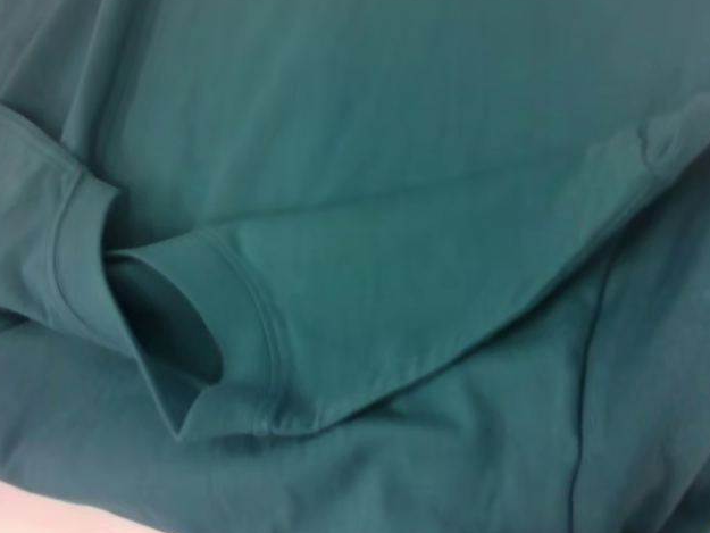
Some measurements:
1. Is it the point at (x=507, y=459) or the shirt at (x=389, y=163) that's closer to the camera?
point at (x=507, y=459)
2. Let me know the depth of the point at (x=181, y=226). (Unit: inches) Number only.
12.5
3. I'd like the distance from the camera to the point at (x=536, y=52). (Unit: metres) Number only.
0.245
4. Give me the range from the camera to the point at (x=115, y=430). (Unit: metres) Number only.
0.296
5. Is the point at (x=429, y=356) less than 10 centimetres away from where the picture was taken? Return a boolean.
false
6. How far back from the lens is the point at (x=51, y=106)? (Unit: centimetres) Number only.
39.1
